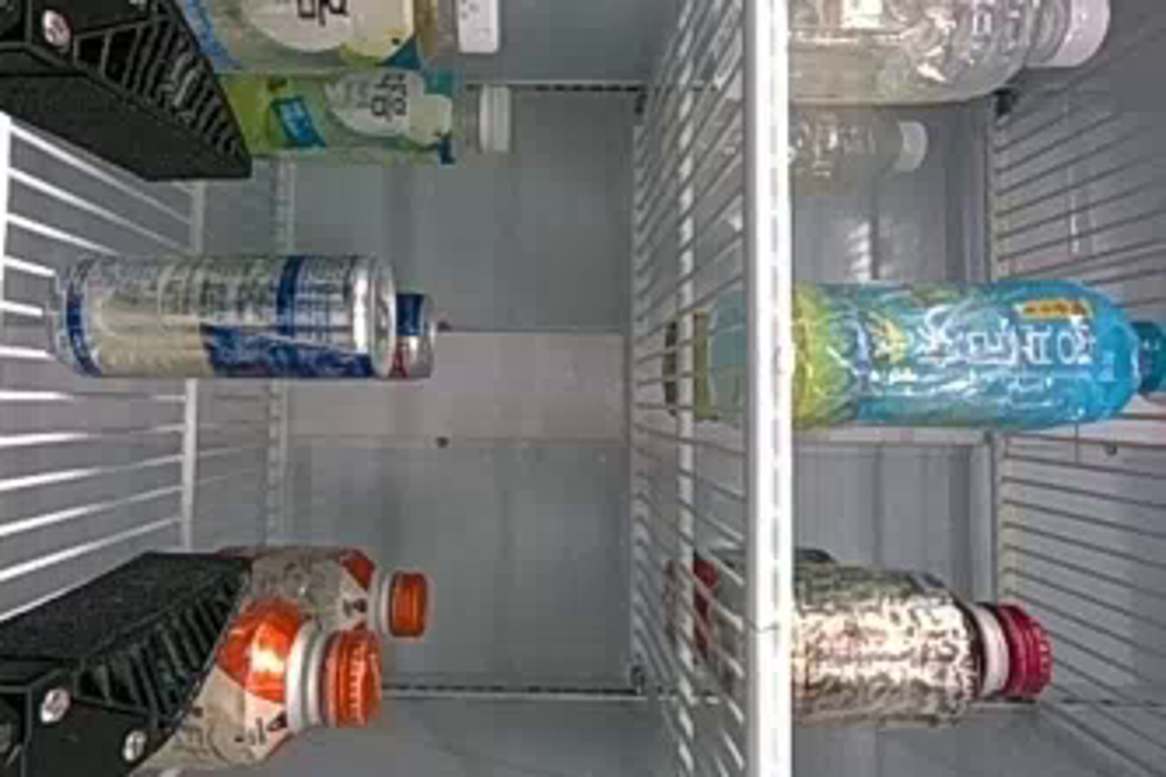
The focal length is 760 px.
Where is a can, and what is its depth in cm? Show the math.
Position in the image: (211, 316)
Edges: (220, 257), (220, 376)
Apparent size = 376 - 257 = 119 px
Physical size ≈ 4.9 cm
Distance from the camera = focal length * physical size / apparent size = 760 * 4.9 / 119 = 31.3 cm
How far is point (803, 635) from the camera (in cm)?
31.0
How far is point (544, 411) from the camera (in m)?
0.596
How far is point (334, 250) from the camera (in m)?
0.613
